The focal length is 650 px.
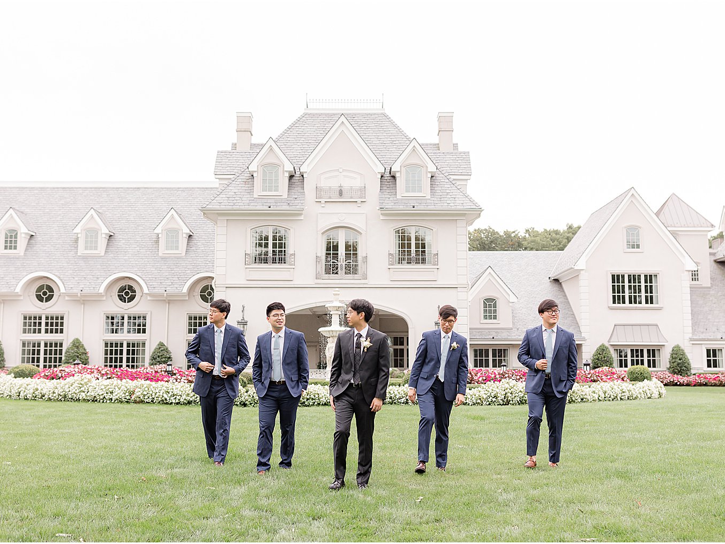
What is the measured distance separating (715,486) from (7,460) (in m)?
8.63

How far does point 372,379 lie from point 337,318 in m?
12.5

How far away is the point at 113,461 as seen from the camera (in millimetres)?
8370

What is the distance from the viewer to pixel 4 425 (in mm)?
12104

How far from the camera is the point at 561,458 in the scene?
875 cm

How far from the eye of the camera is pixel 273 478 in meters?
7.33

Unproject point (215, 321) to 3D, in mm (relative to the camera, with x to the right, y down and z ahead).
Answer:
(-1950, 659, 8518)

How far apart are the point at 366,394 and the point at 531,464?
2.48 m

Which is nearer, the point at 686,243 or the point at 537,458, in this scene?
the point at 537,458

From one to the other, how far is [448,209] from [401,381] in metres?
6.66

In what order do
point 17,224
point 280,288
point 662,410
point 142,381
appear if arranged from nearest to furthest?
point 662,410 < point 142,381 < point 280,288 < point 17,224

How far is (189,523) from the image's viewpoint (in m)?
5.61

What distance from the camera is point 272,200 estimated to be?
2281 centimetres

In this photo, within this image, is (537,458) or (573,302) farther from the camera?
(573,302)

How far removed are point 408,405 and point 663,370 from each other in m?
15.3

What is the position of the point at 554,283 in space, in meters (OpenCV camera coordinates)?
(9.25, 0.54, 31.23)

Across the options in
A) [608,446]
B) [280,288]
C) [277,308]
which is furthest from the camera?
[280,288]

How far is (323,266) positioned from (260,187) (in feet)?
11.8

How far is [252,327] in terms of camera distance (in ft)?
73.5

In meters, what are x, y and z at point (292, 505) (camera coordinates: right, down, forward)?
(-0.67, 2.24, 6.19)

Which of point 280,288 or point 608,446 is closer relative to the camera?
point 608,446

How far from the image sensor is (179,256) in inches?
1107

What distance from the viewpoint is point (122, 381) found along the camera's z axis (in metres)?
17.9
